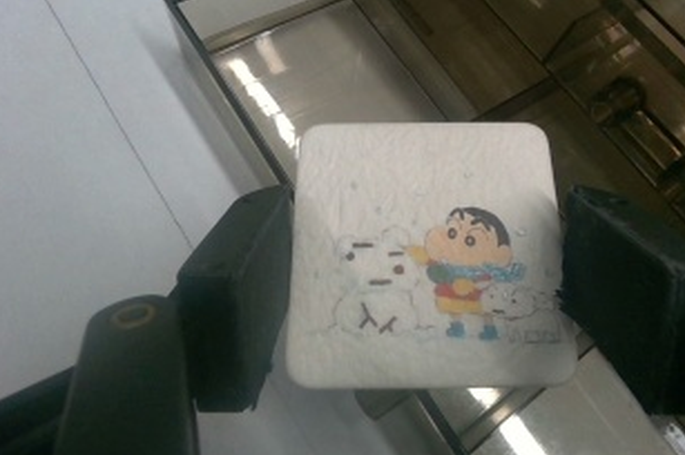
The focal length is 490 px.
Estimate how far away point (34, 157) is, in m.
0.14
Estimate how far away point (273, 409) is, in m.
0.13
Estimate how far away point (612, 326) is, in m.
0.07
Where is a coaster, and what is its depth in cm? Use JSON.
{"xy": [422, 311], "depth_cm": 8.4}
